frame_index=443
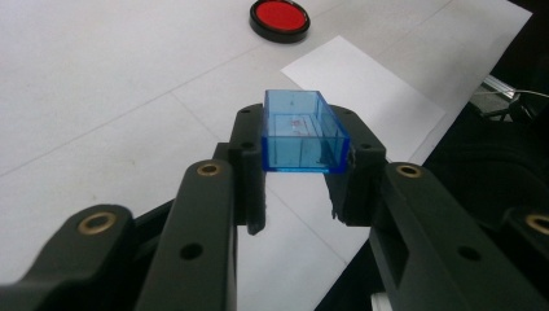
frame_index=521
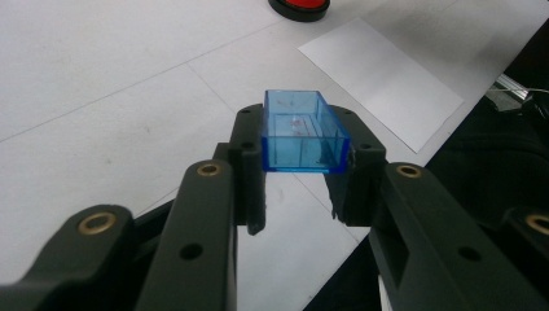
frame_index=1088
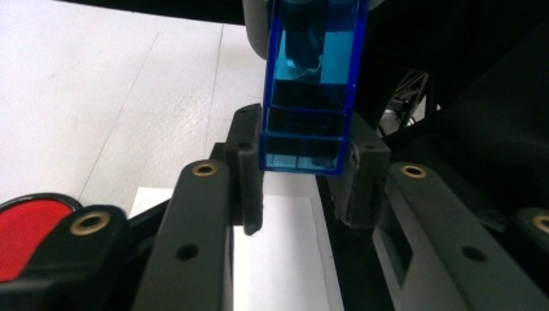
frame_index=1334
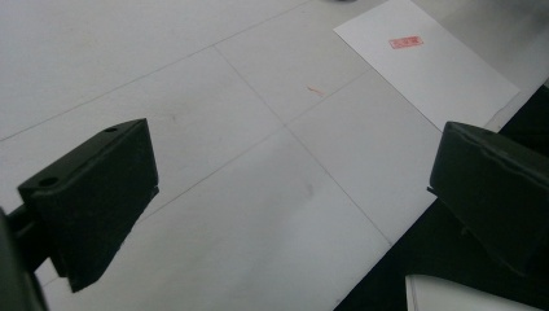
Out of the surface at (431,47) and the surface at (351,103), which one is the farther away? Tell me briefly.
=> The farther one is the surface at (431,47).
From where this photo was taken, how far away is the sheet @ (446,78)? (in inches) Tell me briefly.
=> Roughly 9.9 inches from the viewpoint.
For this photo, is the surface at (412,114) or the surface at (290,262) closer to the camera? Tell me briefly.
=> That would be the surface at (290,262).
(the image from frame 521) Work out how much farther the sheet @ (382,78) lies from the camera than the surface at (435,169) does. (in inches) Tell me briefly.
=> It's 1.5 inches farther away.
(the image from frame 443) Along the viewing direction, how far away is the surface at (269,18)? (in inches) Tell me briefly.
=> 12.1 inches from the camera.
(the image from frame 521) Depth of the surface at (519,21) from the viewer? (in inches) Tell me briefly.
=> Around 16.1 inches.
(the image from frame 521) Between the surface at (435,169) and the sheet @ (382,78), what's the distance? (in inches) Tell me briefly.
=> That's roughly 4.0 inches.
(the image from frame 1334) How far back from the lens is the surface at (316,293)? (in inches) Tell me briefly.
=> It's roughly 6.3 inches from the lens.
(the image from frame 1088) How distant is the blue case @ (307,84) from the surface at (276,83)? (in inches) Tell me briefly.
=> Around 0.4 inches.
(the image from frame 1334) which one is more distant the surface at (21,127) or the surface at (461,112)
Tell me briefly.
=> Looks like the surface at (461,112).
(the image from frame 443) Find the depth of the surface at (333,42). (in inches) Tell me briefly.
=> Approximately 12.8 inches.
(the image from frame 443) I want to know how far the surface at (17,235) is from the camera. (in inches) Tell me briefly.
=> I'd estimate 6.5 inches.
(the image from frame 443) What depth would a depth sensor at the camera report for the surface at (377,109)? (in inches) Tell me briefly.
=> Somewhere near 11.0 inches.
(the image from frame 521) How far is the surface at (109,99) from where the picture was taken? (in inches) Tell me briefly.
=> Looks like 8.1 inches.
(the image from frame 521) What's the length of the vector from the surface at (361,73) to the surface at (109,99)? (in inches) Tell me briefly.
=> Somewhere around 8.8 inches.
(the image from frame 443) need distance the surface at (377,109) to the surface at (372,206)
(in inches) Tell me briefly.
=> Looks like 8.4 inches.
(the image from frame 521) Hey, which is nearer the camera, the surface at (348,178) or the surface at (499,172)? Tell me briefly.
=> That would be the surface at (348,178).
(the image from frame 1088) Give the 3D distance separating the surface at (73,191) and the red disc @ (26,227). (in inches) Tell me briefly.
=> I get 1.6 inches.
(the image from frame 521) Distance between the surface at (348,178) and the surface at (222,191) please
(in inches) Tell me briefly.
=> Around 1.6 inches, point to point.
